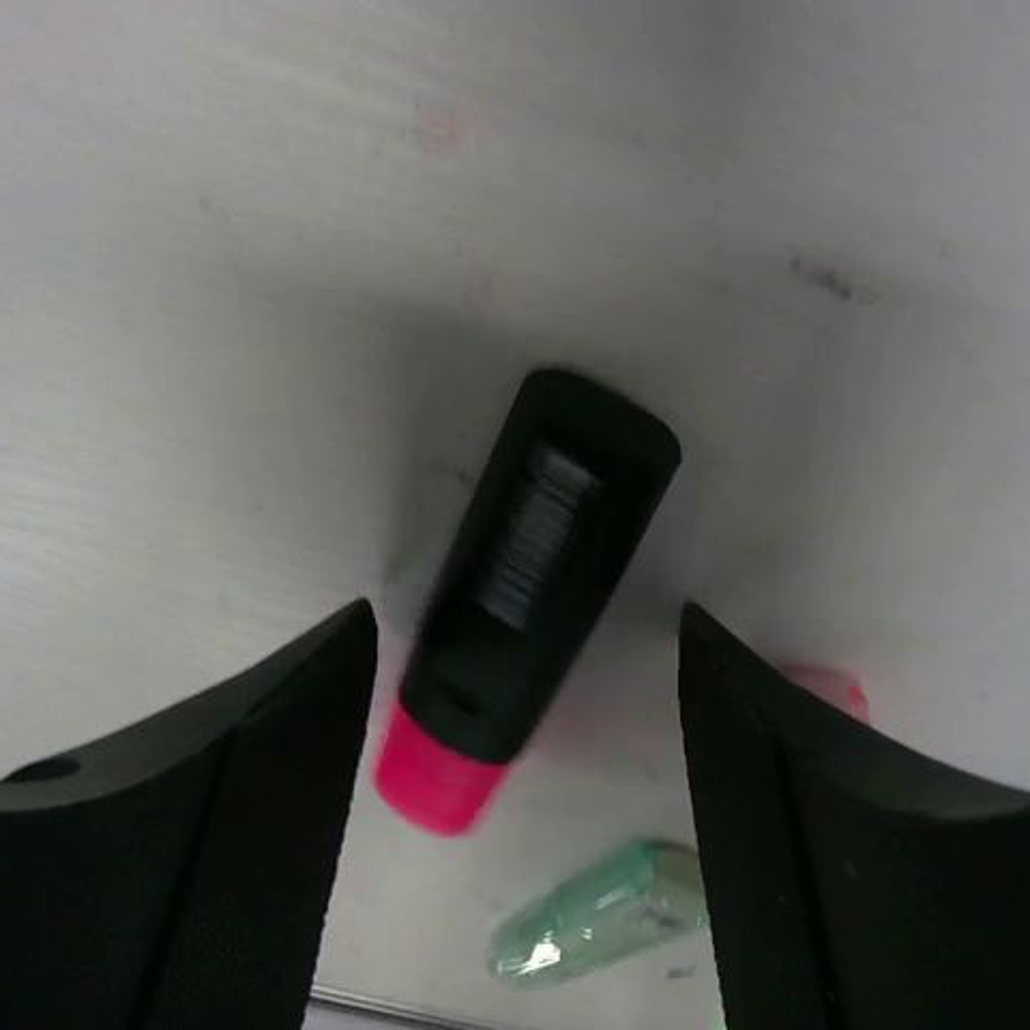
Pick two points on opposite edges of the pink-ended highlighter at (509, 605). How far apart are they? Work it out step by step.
Physical span ≈ 2.5 cm
Edge pixels: (443, 572), (583, 642)
Apparent span = sqrt((583 - 443)^2 + (642 - 572)^2) = 157 px
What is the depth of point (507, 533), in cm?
12.2
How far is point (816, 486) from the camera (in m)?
0.126
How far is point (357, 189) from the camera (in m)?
0.104
